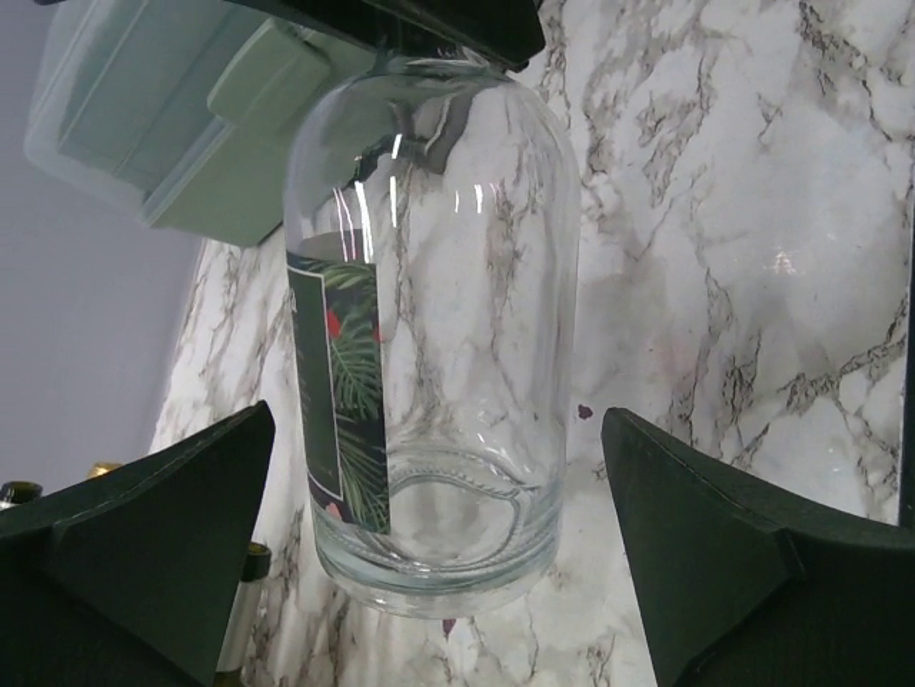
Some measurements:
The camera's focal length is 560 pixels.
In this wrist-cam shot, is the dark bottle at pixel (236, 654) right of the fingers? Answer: No
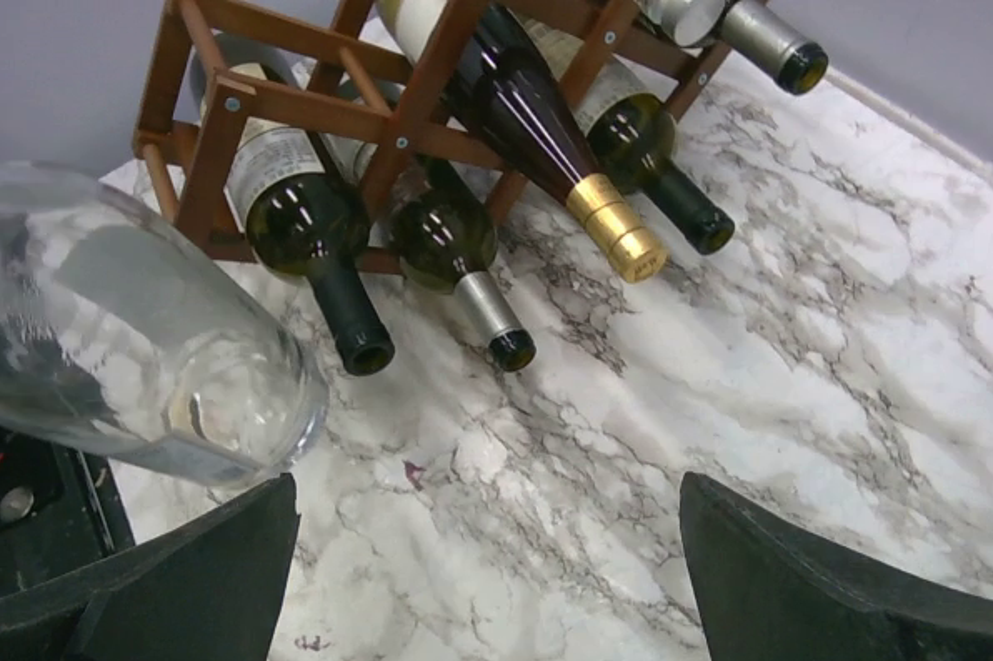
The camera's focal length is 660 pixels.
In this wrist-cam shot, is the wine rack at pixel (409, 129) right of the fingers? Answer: No
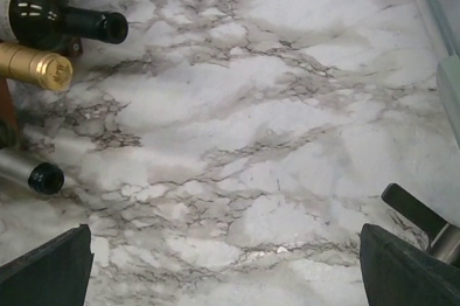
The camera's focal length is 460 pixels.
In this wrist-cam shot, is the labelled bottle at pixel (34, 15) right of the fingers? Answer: No
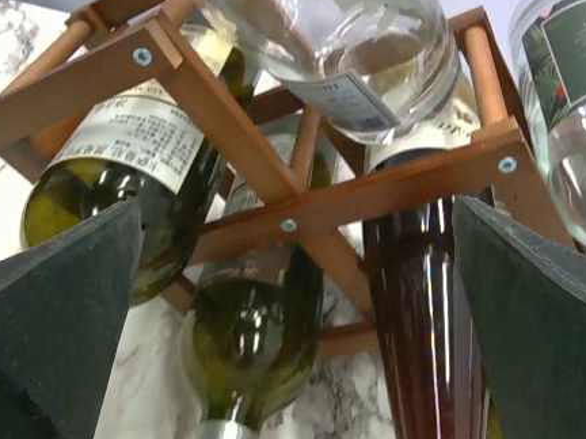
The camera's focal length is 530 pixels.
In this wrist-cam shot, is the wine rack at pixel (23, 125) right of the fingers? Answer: No
